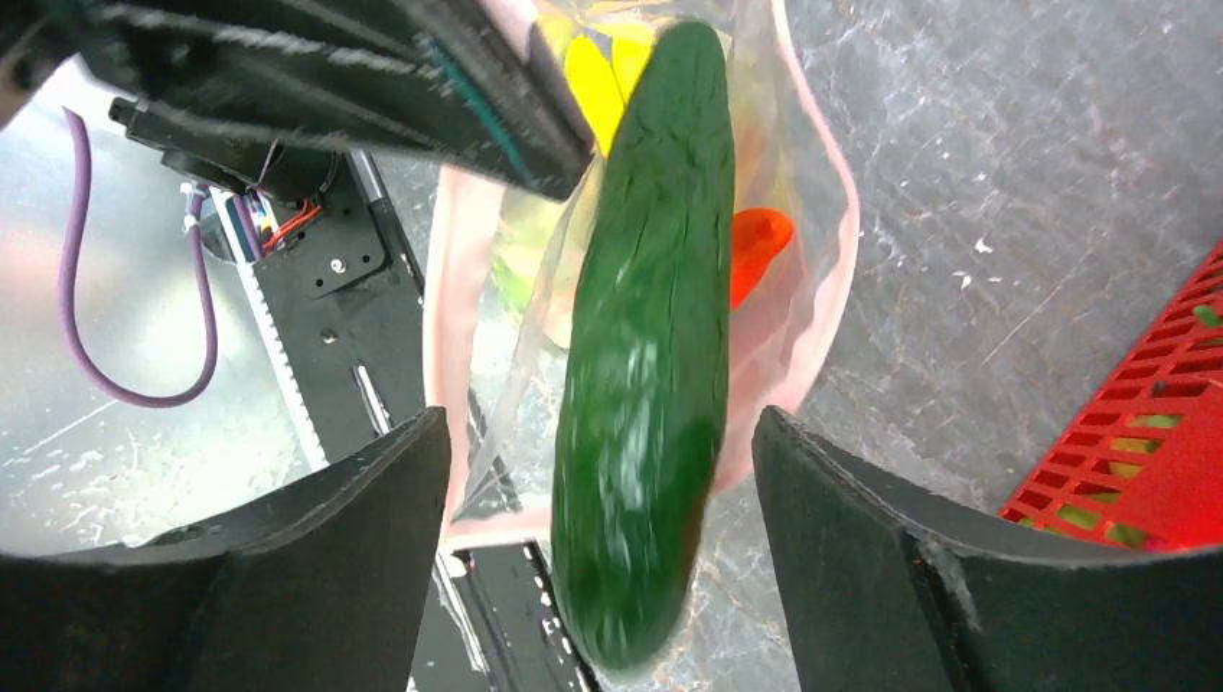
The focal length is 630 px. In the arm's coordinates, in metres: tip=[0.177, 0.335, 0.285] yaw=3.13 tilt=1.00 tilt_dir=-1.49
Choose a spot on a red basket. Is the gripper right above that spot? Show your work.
Red basket: at (1122, 489)
Spot straight below the gripper: (601, 418)
Offset right in the picture ≈ 0.213 m
Offset up in the picture ≈ -0.034 m
Picture right, in the arm's axes = (cos(yaw), sin(yaw)) = (cos(3.13), sin(3.13)) = (-1.000, 0.012)
Picture up, in the arm's axes = (-sin(yaw), cos(yaw)) = (-0.012, -1.000)
Move = offset right × picture right + offset up × picture up = 0.213 × (-1.000, 0.012) + (-0.034) × (-0.012, -1.000) = (-0.213, 0.037) m
Target = tip + move = (0.177, 0.335) + (-0.213, 0.037) = (-0.036, 0.372) m
Length of the move = √((-0.213)² + 0.037²) = 0.216 m
Lined up (within 0.02 m)? 0.216 ≥ 0.02, so no
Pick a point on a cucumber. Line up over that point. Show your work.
Cucumber: at (643, 404)
Spot straight below the gripper: (601, 418)
Offset right in the picture ≈ 0.011 m
Offset up in the picture ≈ 0.003 m
Picture right, in the arm's axes = (cos(yaw), sin(yaw)) = (cos(3.13), sin(3.13)) = (-1.000, 0.012)
Picture up, in the arm's axes = (-sin(yaw), cos(yaw)) = (-0.012, -1.000)
Move = offset right × picture right + offset up × picture up = 0.011 × (-1.000, 0.012) + 0.003 × (-0.012, -1.000) = (-0.011, -0.003) m
Target = tip + move = (0.177, 0.335) + (-0.011, -0.003) = (0.166, 0.332) m
Length of the move = √((-0.011)² + (-0.003)²) = 0.011 m
Lined up already (within 0.02 m)? 0.011 < 0.02, so yes
